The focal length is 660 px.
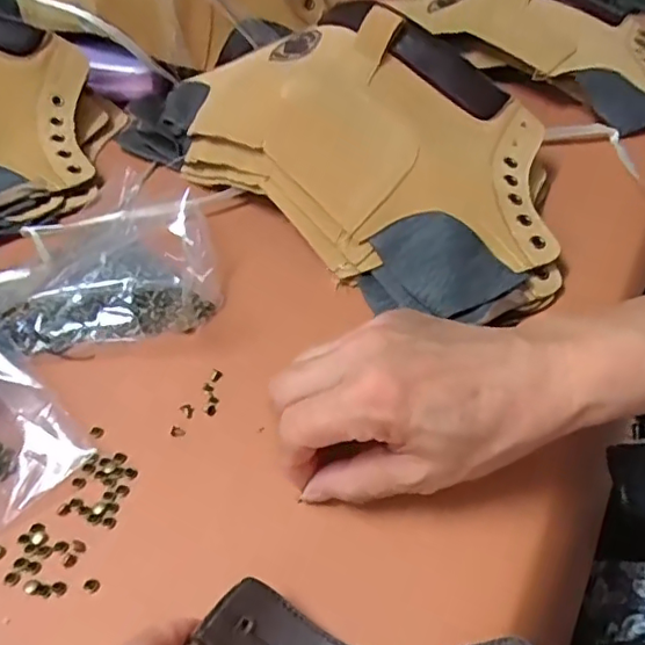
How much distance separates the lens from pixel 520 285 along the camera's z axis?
354mm

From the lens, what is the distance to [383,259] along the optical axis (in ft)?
1.218

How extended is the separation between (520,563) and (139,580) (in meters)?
0.159

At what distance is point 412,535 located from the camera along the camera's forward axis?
10.81 inches

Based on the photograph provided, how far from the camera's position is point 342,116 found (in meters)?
0.368

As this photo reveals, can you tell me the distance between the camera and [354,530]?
0.902ft

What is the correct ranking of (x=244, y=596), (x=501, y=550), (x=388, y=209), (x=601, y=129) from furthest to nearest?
1. (x=601, y=129)
2. (x=388, y=209)
3. (x=501, y=550)
4. (x=244, y=596)

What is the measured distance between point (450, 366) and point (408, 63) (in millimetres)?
240

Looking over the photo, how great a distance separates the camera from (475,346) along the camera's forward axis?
0.825 ft

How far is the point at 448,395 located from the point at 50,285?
0.244 metres

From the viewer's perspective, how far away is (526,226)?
37.3 cm

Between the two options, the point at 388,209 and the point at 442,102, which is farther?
the point at 442,102

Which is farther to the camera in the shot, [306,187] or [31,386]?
[306,187]

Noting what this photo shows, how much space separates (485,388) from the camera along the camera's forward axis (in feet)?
0.794

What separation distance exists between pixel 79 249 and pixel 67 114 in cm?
13.2

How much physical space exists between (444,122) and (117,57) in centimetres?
25.4

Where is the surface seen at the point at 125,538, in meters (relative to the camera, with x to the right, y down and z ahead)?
(-0.083, 0.091, 0.279)

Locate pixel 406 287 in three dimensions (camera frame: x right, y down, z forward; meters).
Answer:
(0.046, -0.019, 0.357)

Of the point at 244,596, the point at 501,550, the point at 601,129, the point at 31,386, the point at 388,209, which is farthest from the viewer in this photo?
the point at 601,129

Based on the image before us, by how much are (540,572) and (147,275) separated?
0.256 metres

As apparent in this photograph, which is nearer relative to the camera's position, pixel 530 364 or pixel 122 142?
pixel 530 364

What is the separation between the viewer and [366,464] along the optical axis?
0.263 metres

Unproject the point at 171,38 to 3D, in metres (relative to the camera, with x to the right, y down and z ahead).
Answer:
(-0.110, -0.208, 0.496)
